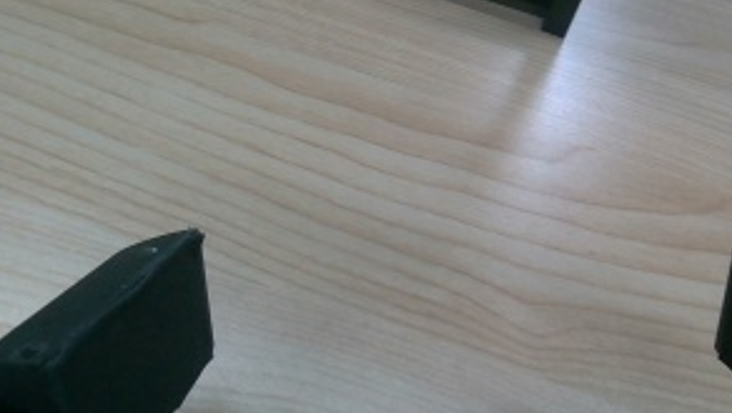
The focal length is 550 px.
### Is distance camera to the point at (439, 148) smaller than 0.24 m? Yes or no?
yes

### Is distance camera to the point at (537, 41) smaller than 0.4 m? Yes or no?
yes

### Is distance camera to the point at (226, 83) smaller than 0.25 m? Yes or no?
yes

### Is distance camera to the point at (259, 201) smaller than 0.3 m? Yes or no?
yes

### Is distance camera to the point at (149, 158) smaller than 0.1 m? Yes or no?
no

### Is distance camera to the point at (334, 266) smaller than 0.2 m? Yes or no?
yes

